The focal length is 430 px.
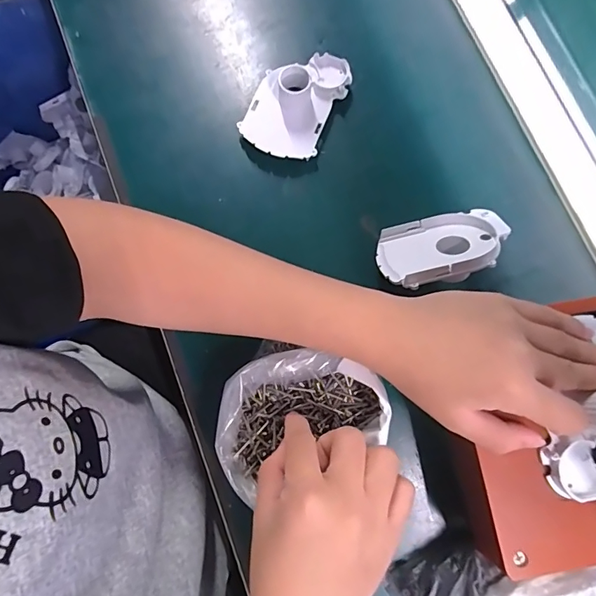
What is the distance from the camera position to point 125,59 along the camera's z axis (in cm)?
38.3

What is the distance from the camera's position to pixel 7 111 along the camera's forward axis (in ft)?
2.230

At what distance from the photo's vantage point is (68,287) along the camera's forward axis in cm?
25.3

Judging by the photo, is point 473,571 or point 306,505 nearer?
point 306,505

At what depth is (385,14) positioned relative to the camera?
0.397 m

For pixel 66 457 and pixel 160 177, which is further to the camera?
pixel 160 177

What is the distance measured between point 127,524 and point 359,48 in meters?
0.422

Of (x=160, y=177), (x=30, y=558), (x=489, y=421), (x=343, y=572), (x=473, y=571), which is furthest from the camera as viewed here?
(x=160, y=177)

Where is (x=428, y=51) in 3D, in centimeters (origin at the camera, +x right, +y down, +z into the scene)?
(11.8, -22.3, 39.5)

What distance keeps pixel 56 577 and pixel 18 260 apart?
15.7 centimetres

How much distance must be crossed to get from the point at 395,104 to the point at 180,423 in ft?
1.145

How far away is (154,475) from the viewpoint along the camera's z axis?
12.20 inches

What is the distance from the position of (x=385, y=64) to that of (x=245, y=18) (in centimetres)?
13.6

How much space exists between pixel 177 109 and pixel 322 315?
24.5cm

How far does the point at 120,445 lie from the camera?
0.902 ft

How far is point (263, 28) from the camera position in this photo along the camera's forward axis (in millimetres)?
395

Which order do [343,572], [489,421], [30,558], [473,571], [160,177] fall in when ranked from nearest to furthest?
[30,558] → [343,572] → [489,421] → [473,571] → [160,177]

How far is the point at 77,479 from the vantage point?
222 millimetres

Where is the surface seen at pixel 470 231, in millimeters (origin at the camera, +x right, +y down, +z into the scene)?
(133, -52, 337)

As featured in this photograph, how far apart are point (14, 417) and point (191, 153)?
0.252m

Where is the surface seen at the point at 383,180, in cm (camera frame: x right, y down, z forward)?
(7.3, -10.2, 37.7)

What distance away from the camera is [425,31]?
15.64 inches

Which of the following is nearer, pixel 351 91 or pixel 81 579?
pixel 81 579
